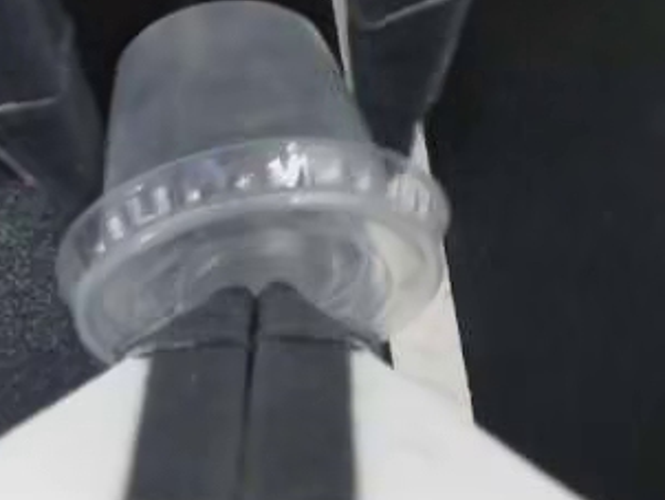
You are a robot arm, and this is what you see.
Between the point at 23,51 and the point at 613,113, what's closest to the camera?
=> point at 23,51
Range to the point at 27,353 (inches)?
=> 7.6
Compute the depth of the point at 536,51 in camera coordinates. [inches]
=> 7.5
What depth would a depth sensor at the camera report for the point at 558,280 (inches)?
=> 7.3
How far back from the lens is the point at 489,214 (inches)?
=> 7.4
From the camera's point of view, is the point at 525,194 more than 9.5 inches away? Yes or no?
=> no
